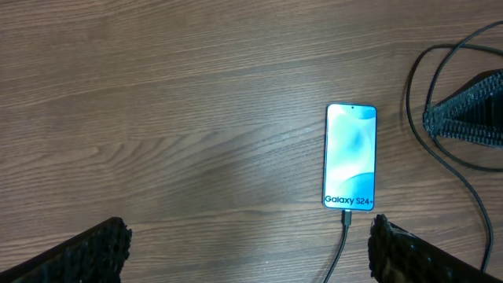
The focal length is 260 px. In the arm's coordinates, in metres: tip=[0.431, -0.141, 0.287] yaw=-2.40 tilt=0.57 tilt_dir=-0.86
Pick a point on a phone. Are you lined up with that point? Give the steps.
Phone: at (351, 118)
Where the gripper would land: (247, 185)
Offset right in the image ≈ 0.157 m
Offset up in the image ≈ 0.103 m
Image right, in the arm's axes = (cos(yaw), sin(yaw)) = (cos(-2.40), sin(-2.40)) = (-0.737, -0.675)
Image up, in the arm's axes = (-sin(yaw), cos(yaw)) = (0.675, -0.737)
Move = offset right × image right + offset up × image up = 0.157 × (-0.737, -0.675) + 0.103 × (0.675, -0.737) = (-0.046, -0.182) m
Goal = tip + move = (0.431, -0.141) + (-0.046, -0.182) = (0.385, -0.323) m
Distance to move = √((-0.046)² + (-0.182)²) = 0.188 m
Lined up (within 0.02 m)? 0.188 ≥ 0.02, so no
